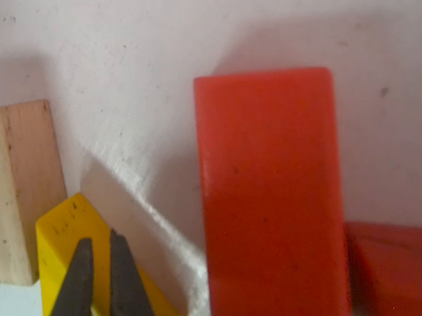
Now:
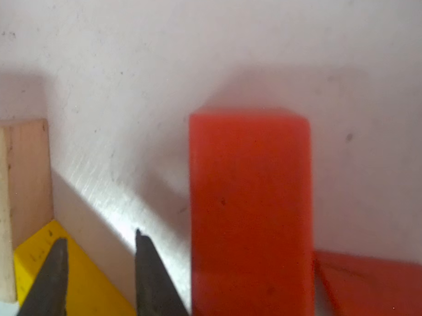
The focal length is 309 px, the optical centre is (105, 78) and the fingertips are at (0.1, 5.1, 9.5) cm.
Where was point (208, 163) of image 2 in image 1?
[216, 129]
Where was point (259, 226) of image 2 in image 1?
[279, 195]
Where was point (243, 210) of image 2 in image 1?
[260, 178]
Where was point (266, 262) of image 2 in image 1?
[289, 235]
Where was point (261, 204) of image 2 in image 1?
[280, 171]
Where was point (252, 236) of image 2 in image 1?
[271, 207]
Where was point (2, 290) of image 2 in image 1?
[18, 274]
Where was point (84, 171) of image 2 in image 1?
[94, 152]
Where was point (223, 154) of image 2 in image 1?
[232, 117]
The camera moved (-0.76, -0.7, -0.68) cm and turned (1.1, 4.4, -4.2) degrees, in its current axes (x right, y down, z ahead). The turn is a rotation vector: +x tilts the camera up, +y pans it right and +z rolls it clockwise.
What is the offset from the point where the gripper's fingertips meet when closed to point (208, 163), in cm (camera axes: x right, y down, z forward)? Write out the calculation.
In image 1: (216, 129)
Lens distortion: small, but non-square pixels can throw off triangulation
Depth: about 9.1 cm
Right of the camera: about 3.0 cm
Down from the camera: about 2.3 cm
Offset = (right, down, depth) - fingertips = (3.0, 2.3, 9.1) - (0.1, 5.1, 9.5) = (2.9, -2.8, -0.4) cm
Between the fingers? no
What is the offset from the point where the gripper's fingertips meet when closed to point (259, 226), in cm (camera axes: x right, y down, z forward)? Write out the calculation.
In image 1: (279, 195)
Lens distortion: small
Without the rotation = (279, 195) rotated by (-1.1, -4.4, 4.2) degrees = (241, 208)
Shift in x = 241 - 259 = -18 px
Pixels from centre = 241 - 105 = 136 px
Depth = (focal length * move right - pixels from centre * move ahead) / shift = (309 * (-0.76) - 136 * (-0.68)) / (-18) = (-234.84 - (-92.48)) / (-18) = -142.36 / (-18) = 7.9 cm
Right of the camera: about 3.9 cm
Down from the camera: about 3.5 cm
Offset = (right, down, depth) - fingertips = (3.9, 3.5, 7.9) - (0.1, 5.1, 9.5) = (3.8, -1.6, -1.6) cm
Between the fingers? no
